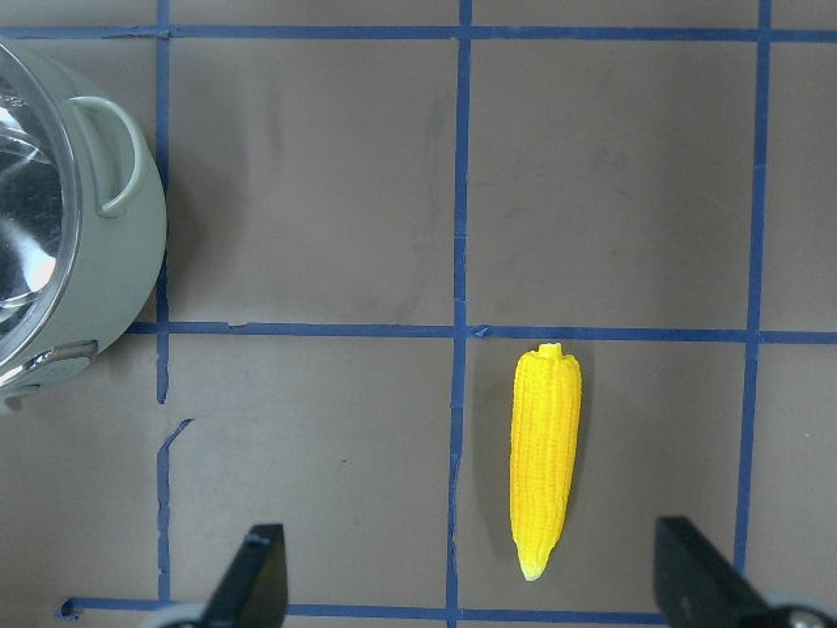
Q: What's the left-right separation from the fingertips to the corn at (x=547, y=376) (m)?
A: That's 0.079 m to the right.
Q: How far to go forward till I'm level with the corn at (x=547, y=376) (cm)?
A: 29.2 cm ahead.
